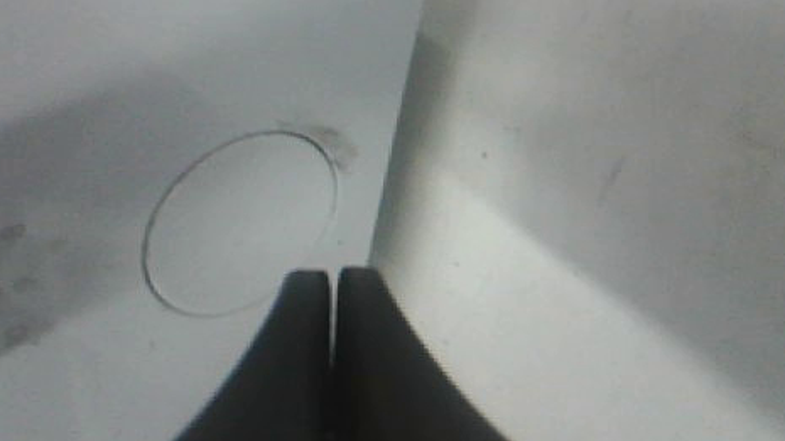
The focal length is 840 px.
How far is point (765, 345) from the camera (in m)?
0.111
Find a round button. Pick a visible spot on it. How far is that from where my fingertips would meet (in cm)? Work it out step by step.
Where the fingertips would meet: at (325, 331), depth ~ 12.0 cm
Round button: at (250, 208), depth ~ 13.4 cm
Forward = object depth - fingertip depth = 13.4 - 12.0 = 1.4 cm
Right of the fingertips ~ -1.2 cm
Down from the fingertips ~ -1.6 cm
Total distance = sqrt(forward**2 + right**2 + down**2) = sqrt(1.4**2 + (-1.2)**2 + (-1.6)**2) = 2.4 cm
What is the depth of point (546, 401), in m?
0.147
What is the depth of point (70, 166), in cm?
11.3
